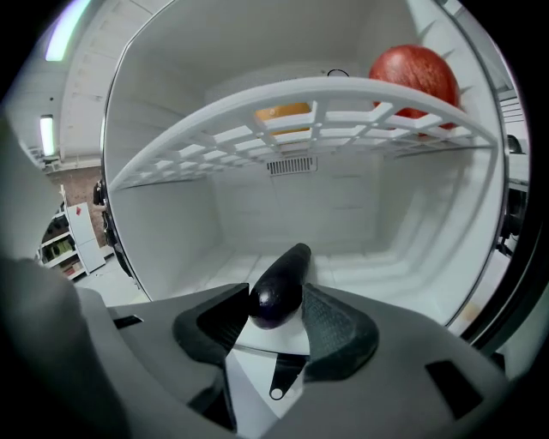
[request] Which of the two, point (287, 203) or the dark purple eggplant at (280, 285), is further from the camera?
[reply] point (287, 203)
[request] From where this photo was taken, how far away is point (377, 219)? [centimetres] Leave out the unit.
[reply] 21.7
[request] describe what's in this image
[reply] A gripper holds a dark purple eggplant inside a white fridge-like compartment, with a round red item and a yellow-orange item on the white grid shelf above.
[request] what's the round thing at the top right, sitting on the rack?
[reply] It's a round red item that looks like a fruit or vegetable, possibly a pomegranate or an onion.
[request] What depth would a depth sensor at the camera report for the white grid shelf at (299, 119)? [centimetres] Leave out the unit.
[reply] 6.4
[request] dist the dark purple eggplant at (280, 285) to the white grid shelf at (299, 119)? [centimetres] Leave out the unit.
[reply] 12.4
